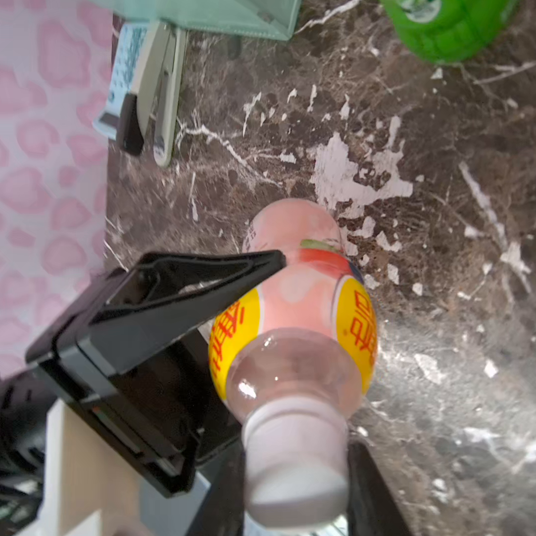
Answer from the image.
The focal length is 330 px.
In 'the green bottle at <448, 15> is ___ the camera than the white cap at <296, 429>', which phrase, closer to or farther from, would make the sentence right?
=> farther from
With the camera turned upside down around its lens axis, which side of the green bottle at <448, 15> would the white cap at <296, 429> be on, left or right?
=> right
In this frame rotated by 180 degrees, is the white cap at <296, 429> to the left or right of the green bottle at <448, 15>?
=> right
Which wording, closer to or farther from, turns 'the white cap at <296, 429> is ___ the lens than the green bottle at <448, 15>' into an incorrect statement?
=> farther from
